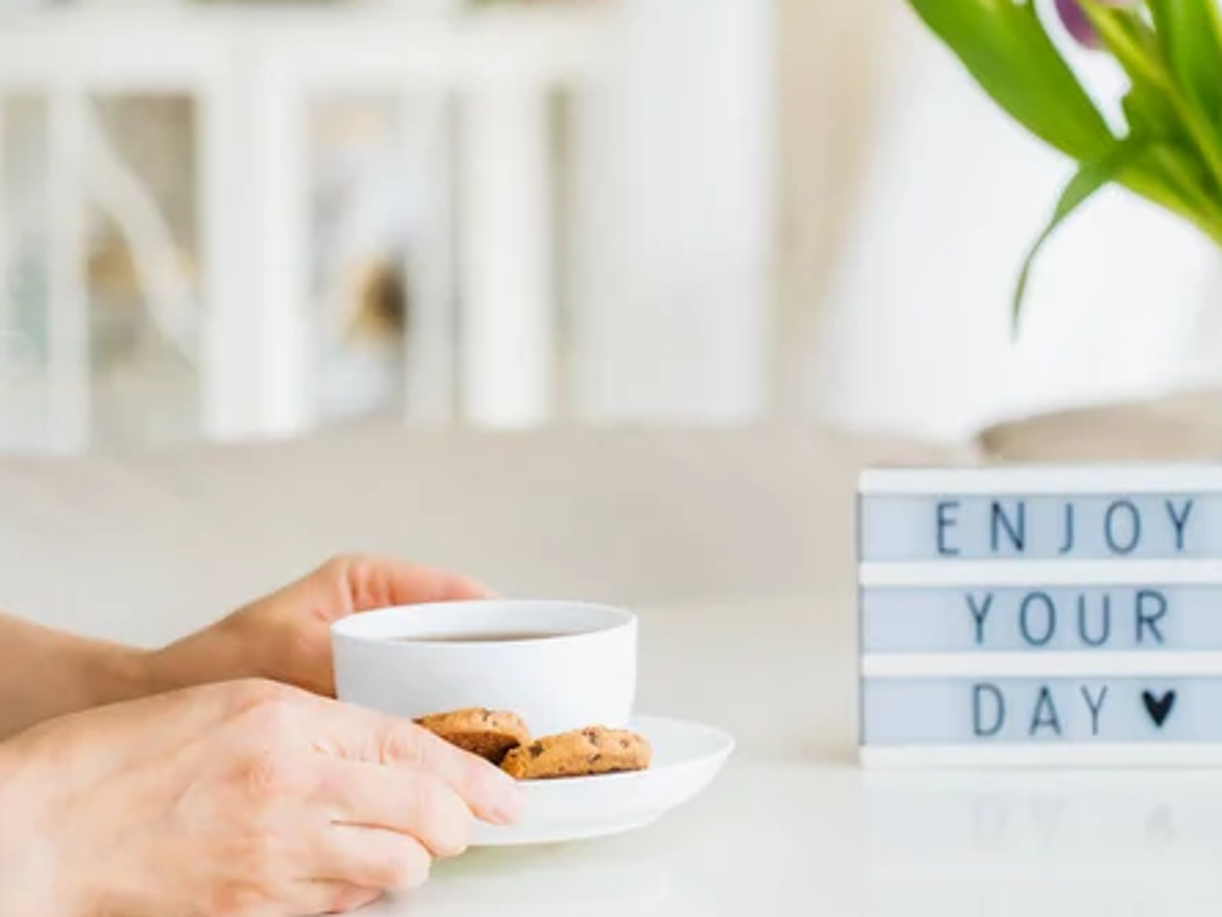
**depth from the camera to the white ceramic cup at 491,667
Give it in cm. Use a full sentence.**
From the viewpoint of this photo, the white ceramic cup at 491,667 is 149.7 cm away.

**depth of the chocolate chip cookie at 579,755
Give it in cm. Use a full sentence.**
From the viewpoint of this photo, the chocolate chip cookie at 579,755 is 147.4 cm away.

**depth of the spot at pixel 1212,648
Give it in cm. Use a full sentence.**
From the viewpoint of this photo, the spot at pixel 1212,648 is 164.0 cm away.

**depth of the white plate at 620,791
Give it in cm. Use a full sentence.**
From the viewpoint of this photo, the white plate at 620,791 is 146.6 cm away.

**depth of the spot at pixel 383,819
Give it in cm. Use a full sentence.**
From the viewpoint of this photo, the spot at pixel 383,819 is 139.7 cm away.

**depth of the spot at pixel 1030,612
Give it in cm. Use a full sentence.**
From the viewpoint of this photo, the spot at pixel 1030,612 is 164.5 cm away.

